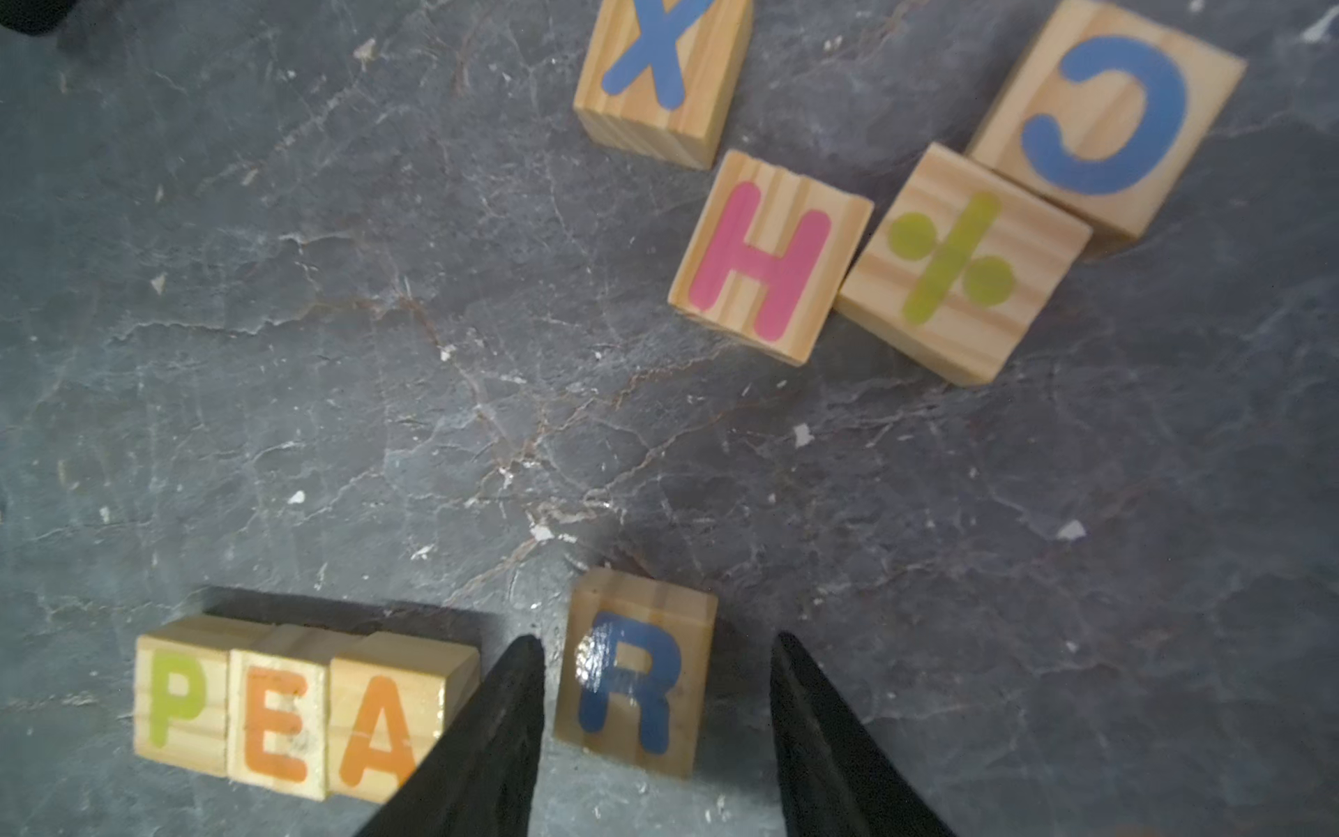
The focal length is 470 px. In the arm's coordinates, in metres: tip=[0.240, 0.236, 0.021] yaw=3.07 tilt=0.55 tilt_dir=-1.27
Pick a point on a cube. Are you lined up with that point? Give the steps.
Cube: pixel (1113, 97)
Spot straight below the gripper: (661, 672)
Offset right in the image ≈ 0.079 m
Offset up in the image ≈ 0.099 m
Image right, in the arm's axes = (cos(yaw), sin(yaw)) = (cos(3.07), sin(3.07)) = (-0.997, 0.072)
Image up, in the arm's axes = (-sin(yaw), cos(yaw)) = (-0.072, -0.997)
Move = offset right × image right + offset up × image up = 0.079 × (-0.997, 0.072) + 0.099 × (-0.072, -0.997) = (-0.086, -0.093) m
Target = tip + move = (0.240, 0.236) + (-0.086, -0.093) = (0.154, 0.143) m
Distance to move = √((-0.086)² + (-0.093)²) = 0.127 m
Lined up (within 0.02 m)? 0.127 ≥ 0.02, so no
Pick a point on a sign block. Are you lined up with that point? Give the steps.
Sign block: pixel (969, 254)
Spot straight below the gripper: (661, 672)
Offset right in the image ≈ 0.056 m
Offset up in the image ≈ 0.075 m
Image right, in the arm's axes = (cos(yaw), sin(yaw)) = (cos(3.07), sin(3.07)) = (-0.997, 0.072)
Image up, in the arm's axes = (-sin(yaw), cos(yaw)) = (-0.072, -0.997)
Move = offset right × image right + offset up × image up = 0.056 × (-0.997, 0.072) + 0.075 × (-0.072, -0.997) = (-0.061, -0.071) m
Target = tip + move = (0.240, 0.236) + (-0.061, -0.071) = (0.179, 0.165) m
Distance to move = √((-0.061)² + (-0.071)²) = 0.094 m
Lined up (within 0.02 m)? 0.094 ≥ 0.02, so no
